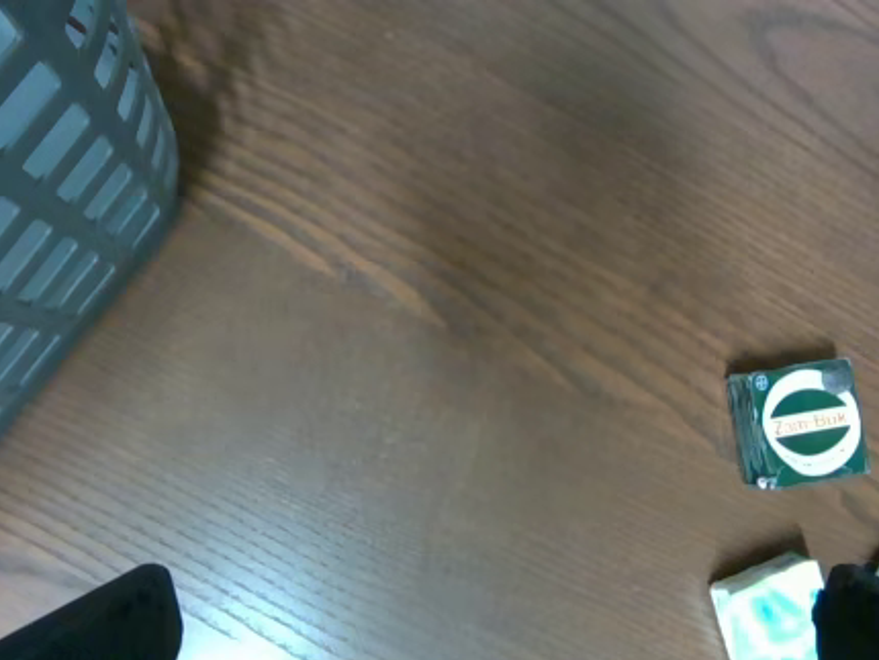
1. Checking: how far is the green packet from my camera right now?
345 mm.
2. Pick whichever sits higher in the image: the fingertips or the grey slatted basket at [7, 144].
The grey slatted basket at [7, 144].
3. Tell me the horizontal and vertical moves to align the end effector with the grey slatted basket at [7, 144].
Left by 134 mm, up by 48 mm.
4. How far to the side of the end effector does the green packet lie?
Right by 161 mm.
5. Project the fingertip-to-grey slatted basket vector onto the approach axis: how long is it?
120 mm.
